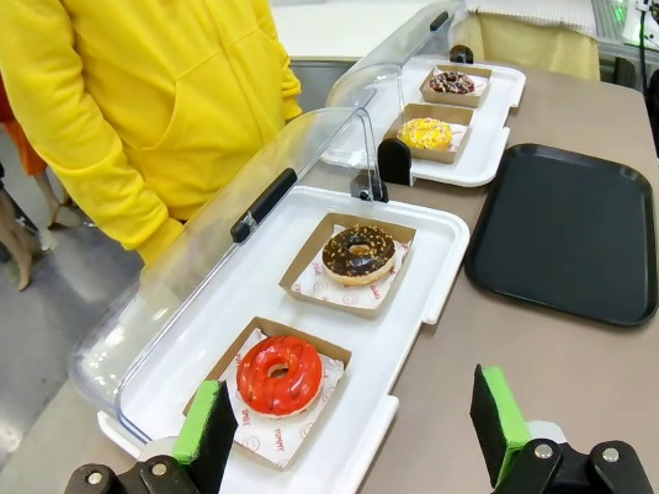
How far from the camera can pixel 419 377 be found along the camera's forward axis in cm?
45.9

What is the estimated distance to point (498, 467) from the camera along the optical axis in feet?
0.336

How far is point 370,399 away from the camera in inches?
17.50

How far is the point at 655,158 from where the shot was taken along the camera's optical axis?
2.151ft

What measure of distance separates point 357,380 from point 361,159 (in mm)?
323

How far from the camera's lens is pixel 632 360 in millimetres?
416

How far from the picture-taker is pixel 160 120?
573mm

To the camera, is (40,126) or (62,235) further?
(62,235)

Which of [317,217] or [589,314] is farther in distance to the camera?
[317,217]

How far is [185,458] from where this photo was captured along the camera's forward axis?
103mm

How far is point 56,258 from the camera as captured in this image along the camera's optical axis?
230.5cm

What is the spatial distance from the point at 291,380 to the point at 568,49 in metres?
1.620

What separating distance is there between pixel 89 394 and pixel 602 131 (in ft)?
2.972

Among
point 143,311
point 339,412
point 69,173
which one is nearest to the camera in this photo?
point 143,311

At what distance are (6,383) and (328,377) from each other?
207.4 cm

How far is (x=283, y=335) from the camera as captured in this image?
1.581 ft

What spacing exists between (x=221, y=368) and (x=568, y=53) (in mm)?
1651

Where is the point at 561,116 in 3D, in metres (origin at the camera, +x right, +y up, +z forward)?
(0.465, 0.261, 0.787)

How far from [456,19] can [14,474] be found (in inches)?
45.47

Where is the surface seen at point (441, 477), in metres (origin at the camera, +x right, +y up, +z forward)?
(0.107, -0.217, 0.376)

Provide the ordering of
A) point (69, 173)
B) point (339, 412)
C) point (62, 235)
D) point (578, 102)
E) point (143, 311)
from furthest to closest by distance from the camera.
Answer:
1. point (62, 235)
2. point (578, 102)
3. point (69, 173)
4. point (339, 412)
5. point (143, 311)

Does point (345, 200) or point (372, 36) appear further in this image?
point (372, 36)

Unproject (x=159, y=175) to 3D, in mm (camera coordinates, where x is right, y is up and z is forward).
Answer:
(-258, 109, 642)
